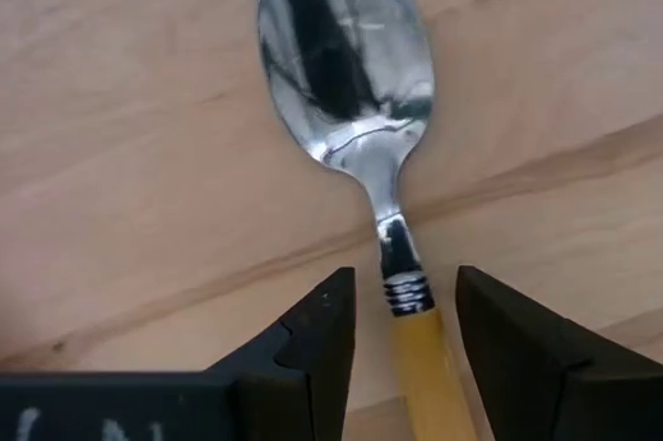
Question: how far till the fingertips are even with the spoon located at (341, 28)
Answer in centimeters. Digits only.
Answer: 1.7

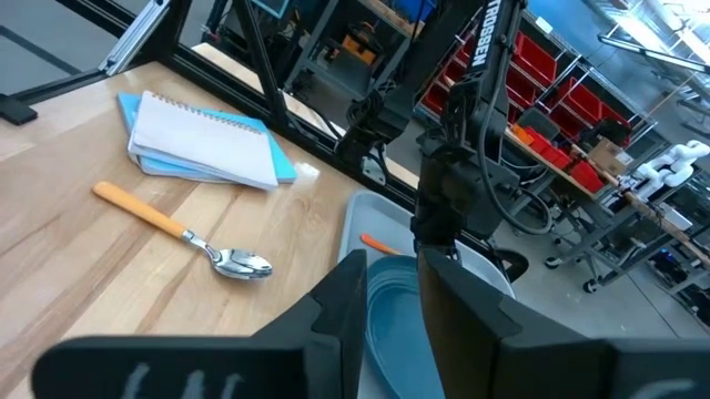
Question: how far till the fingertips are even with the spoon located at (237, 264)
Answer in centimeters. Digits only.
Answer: 21.6

